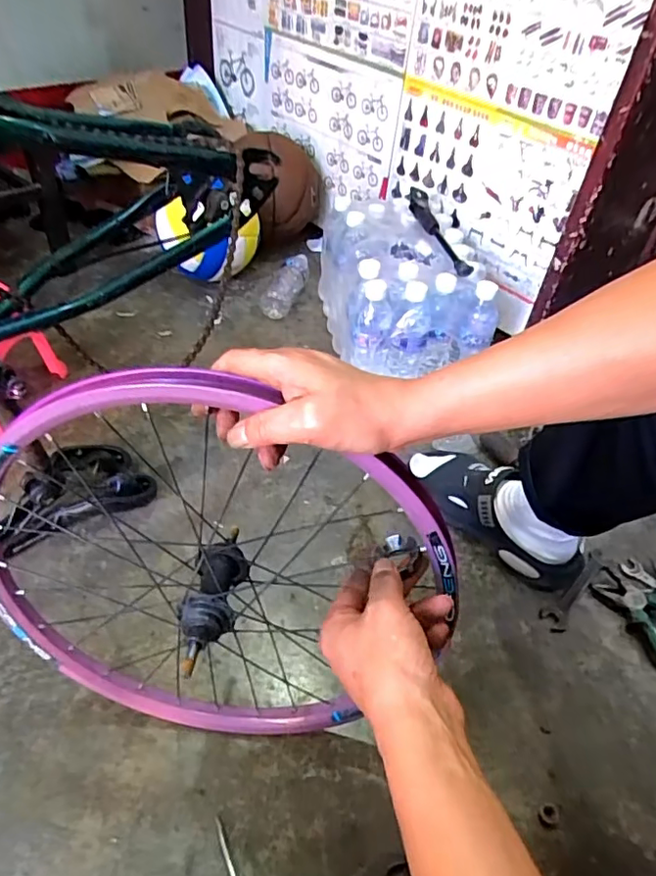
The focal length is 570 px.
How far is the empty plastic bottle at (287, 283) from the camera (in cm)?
119.9
